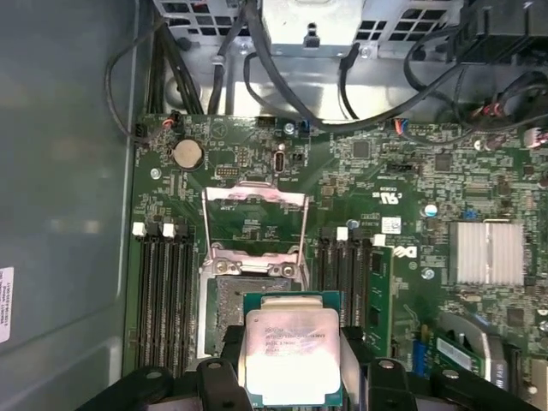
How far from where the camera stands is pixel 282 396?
0.152 meters

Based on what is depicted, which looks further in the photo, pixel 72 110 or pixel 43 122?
pixel 72 110

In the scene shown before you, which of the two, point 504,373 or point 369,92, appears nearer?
point 504,373

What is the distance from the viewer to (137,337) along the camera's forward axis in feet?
0.772

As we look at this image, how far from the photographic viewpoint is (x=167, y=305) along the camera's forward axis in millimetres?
236

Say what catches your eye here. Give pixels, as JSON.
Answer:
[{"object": "cpu cover", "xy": [257, 195]}]

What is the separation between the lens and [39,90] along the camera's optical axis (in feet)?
0.470

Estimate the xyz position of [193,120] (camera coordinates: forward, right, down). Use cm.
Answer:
(24.6, -5.6, -6.4)

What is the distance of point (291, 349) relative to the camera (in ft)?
0.501

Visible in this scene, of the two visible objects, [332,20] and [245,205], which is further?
[245,205]

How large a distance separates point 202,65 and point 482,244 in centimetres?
24.1

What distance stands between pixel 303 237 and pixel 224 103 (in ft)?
0.396

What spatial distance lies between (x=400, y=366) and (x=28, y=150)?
6.42 inches

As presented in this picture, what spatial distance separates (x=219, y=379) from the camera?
0.329ft

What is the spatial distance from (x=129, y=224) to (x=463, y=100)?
0.840 ft

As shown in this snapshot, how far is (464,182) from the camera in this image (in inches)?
9.39

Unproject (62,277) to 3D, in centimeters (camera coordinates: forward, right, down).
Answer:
(17.2, -10.7, 3.5)

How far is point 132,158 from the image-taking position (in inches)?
9.59
